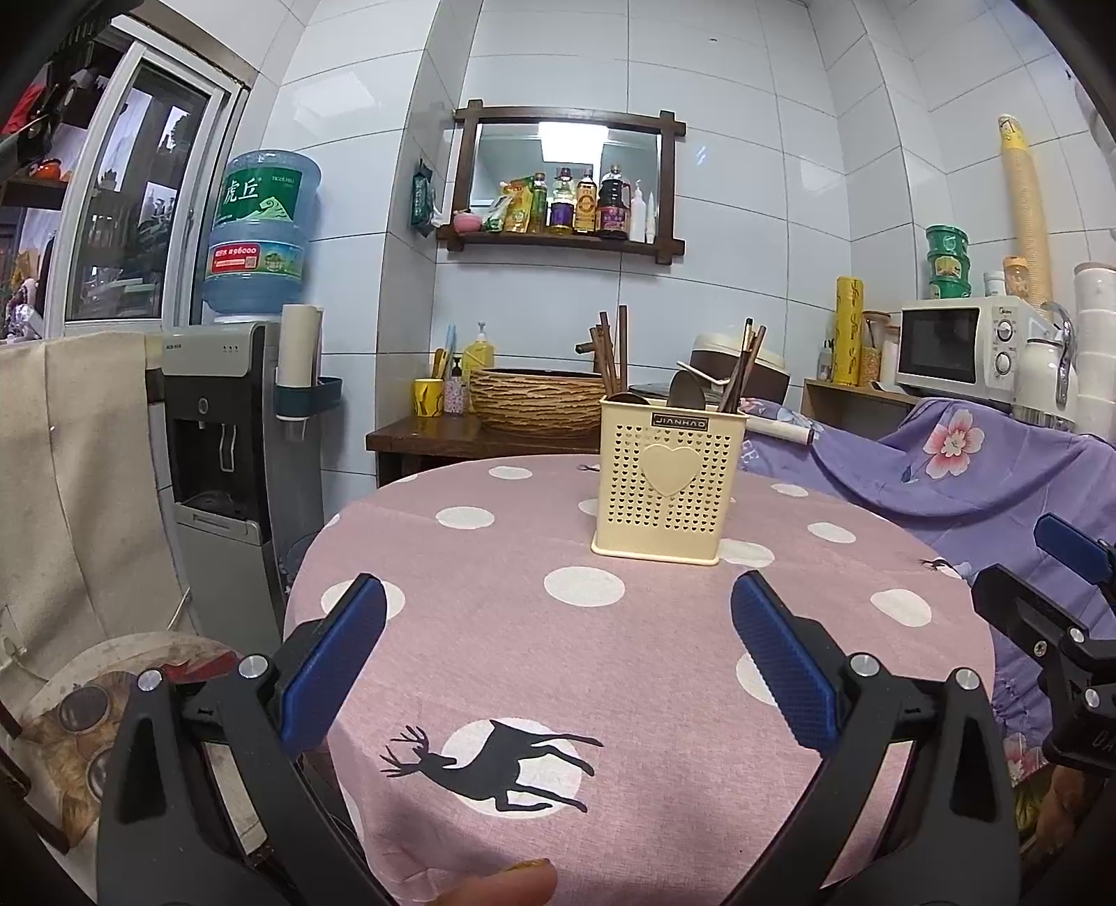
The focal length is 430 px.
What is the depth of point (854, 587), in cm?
34.6
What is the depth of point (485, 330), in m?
1.313
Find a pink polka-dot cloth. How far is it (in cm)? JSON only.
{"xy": [579, 709], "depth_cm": 21.8}
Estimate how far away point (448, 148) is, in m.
1.151
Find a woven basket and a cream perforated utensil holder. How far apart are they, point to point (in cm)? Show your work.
Woven basket: at (521, 401), depth: about 93.3 cm
Cream perforated utensil holder: at (668, 463), depth: about 39.2 cm
Gap in the image plane: about 21.9 cm
Depth gap = 93.3 - 39.2 = 54.1 cm
Distance = sqrt(gap in the image plane^2 + depth gap^2) = sqrt(21.9^2 + 54.1^2) = 58.4 cm
